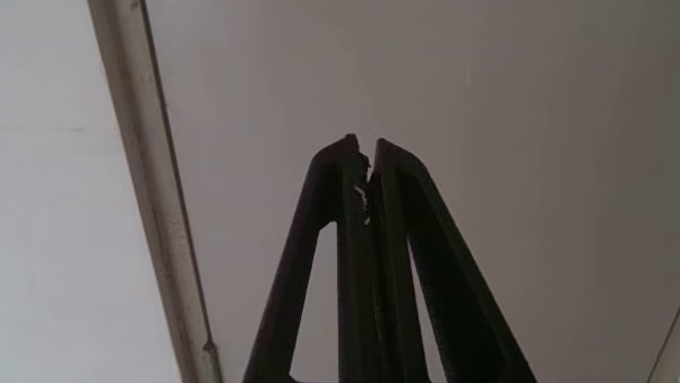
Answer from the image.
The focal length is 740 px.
> Is the camera closer to pixel [33, 79] than to pixel [96, 212]?
Options: Yes | No
Yes
> Is the camera closer to pixel [433, 18] than to pixel [220, 209]?
Options: No | Yes
Yes
> Please tell me the depth of pixel [562, 192] as seen from the camera.
Options: 430mm | 675mm
675mm
> Checking: how far is pixel [462, 76] from my camera right now?
Options: 4820mm | 602mm | 1204mm | 2409mm
602mm
> Given 300mm, is pixel [431, 77] nearer the camera than that?
Options: Yes | No
No
> how far pixel [220, 209] from pixel [431, 77]
Options: 246mm | 142mm
246mm
> Pixel [462, 76] from pixel [96, 212], distance?
Options: 355mm | 731mm
355mm
